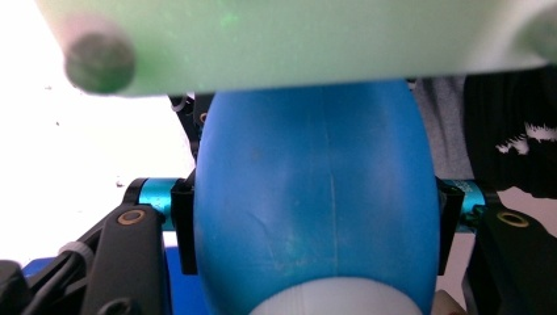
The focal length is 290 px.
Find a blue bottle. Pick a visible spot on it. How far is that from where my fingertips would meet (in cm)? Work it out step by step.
Where the fingertips would meet: at (302, 176), depth ~ 11.4 cm
Blue bottle: at (315, 197), depth ~ 6.2 cm
Ahead = object depth - fingertip depth = 6.2 - 11.4 = -5.2 cm
Right of the fingertips ~ -0.2 cm
Down from the fingertips ~ 0.1 cm
Straight-line distance = sqrt(ahead**2 + right**2 + down**2) = sqrt((-5.2)**2 + (-0.2)**2 + 0.1**2) = 5.2 cm
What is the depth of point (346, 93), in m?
0.067
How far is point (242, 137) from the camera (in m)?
0.067
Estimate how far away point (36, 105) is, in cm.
25.0
